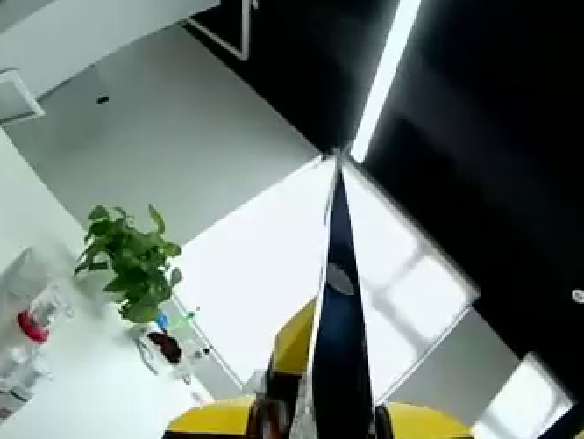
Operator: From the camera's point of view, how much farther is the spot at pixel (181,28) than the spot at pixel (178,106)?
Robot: 50 centimeters
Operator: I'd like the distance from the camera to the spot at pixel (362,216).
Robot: 293 centimeters
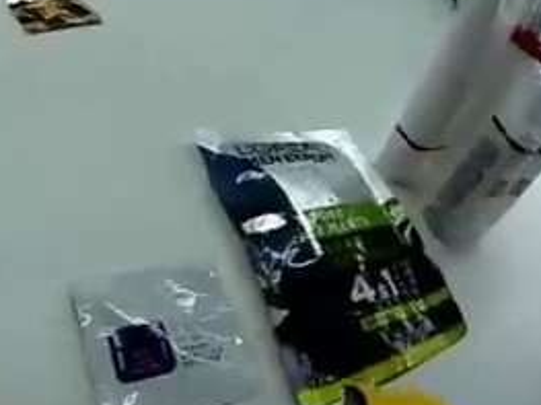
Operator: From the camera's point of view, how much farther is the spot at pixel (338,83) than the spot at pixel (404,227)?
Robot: 10 centimeters
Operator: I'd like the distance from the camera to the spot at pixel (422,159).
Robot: 28 centimeters
